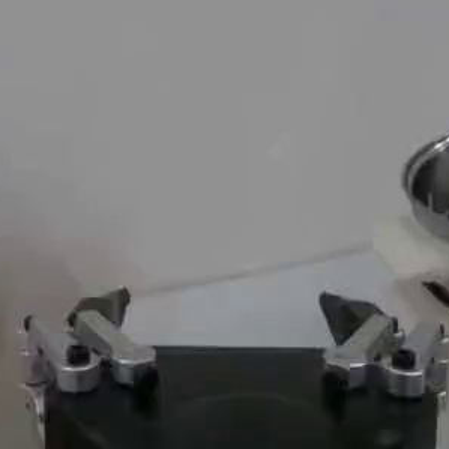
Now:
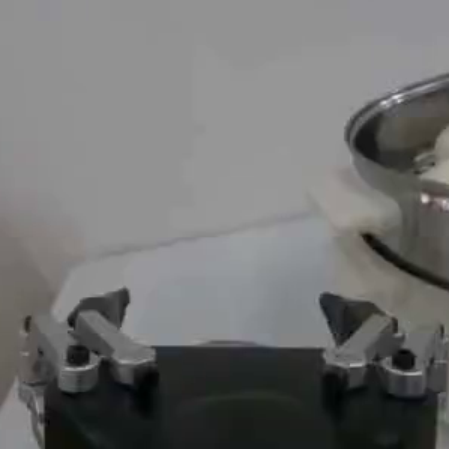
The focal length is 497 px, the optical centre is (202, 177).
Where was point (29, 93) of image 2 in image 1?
[85, 137]
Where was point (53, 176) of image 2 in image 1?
[107, 215]
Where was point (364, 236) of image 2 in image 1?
[428, 286]
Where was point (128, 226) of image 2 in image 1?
[179, 263]
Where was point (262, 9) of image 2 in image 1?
[308, 52]
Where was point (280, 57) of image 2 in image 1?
[327, 97]
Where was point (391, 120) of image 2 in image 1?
[446, 163]
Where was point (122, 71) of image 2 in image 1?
[173, 114]
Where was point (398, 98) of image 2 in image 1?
out of view
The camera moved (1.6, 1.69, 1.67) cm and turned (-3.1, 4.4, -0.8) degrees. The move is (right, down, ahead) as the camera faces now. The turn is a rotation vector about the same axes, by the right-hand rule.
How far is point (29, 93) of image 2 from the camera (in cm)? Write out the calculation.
In image 1: (85, 137)
Lens distortion: small
Without the rotation = (85, 137) rotated by (3.1, -4.4, 0.8) degrees = (44, 107)
Disparity in x = 44 - 29 = 15 px
Pixels from centre = 44 - 202 = -158 px
Depth = (focal length × move right - pixels from centre × move ahead) / disparity = (497 × 1.6 - (-158) × 1.67) / 15 = (795.2 - (-263.86)) / 15 = 1059.06 / 15 = 70.6 cm
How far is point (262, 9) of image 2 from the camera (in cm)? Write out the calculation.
In image 1: (308, 52)
Lens distortion: small
Without the rotation = (308, 52) rotated by (3.1, -4.4, 0.8) degrees = (272, 26)
Disparity in y = 26 - 9 = 17 px
Pixels from centre = 26 - 177 = -151 px
Depth = (focal length × move down - pixels from centre × move ahead) / disparity = (497 × 1.69 - (-151) × 1.67) / 17 = (839.93 - (-252.17)) / 17 = 1092.1 / 17 = 64.2 cm
